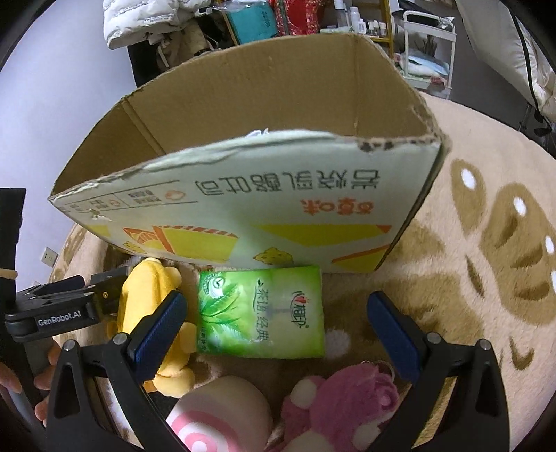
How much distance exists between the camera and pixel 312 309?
10.6 cm

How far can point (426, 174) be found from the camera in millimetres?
48

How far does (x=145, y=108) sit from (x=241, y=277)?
0.21 metres

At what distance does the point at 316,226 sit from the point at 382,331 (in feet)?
0.20

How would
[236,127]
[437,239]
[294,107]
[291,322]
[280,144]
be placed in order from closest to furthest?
1. [280,144]
2. [291,322]
3. [437,239]
4. [294,107]
5. [236,127]

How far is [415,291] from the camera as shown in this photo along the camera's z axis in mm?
118

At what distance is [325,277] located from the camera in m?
0.14

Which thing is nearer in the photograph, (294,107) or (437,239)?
(437,239)

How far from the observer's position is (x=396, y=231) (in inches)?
3.12

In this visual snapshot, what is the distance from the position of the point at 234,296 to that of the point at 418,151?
10.9 centimetres

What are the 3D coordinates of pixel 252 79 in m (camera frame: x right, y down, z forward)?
(-0.021, -0.131, 0.150)

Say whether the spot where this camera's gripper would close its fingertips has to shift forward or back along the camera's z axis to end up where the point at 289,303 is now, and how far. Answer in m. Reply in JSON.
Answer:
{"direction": "back", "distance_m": 0.020}

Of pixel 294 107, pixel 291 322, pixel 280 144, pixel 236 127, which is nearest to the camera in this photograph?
pixel 280 144

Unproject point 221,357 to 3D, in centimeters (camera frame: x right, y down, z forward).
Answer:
(-3.9, 8.8, 12.8)

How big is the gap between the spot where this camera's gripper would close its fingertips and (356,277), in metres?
0.05

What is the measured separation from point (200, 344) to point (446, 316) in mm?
159

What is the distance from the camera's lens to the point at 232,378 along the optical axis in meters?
0.11

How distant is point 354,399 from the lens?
6.8 cm

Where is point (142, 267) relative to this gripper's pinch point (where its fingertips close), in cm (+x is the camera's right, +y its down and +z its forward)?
(-10.1, -1.0, 0.5)

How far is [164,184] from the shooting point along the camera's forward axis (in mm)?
65

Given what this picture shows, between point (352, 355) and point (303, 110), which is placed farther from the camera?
point (303, 110)

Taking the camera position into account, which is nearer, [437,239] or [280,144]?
[280,144]

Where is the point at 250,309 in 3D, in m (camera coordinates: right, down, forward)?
(-0.014, 0.042, 0.110)

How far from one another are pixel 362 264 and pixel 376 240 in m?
0.03

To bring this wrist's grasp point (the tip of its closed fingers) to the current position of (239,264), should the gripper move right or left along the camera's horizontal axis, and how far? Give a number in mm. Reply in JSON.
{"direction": "left", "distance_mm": 26}

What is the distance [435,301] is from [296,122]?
19.4 centimetres

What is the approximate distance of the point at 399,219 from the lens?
0.232ft
